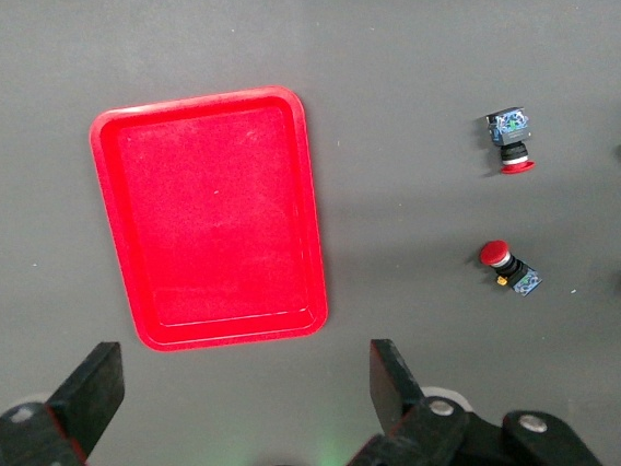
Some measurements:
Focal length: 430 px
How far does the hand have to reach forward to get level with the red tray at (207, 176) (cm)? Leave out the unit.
39.9
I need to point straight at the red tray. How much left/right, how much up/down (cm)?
left: 7.9 and up: 6.9
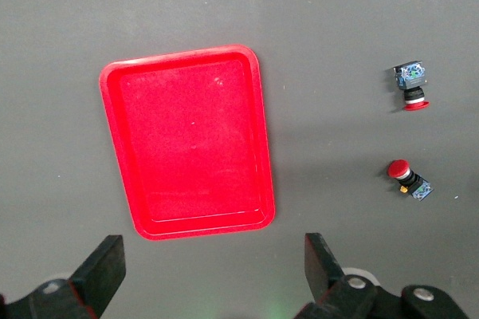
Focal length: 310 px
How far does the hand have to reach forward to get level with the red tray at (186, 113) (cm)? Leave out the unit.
39.1
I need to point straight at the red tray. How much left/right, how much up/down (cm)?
left: 7.7 and up: 7.0
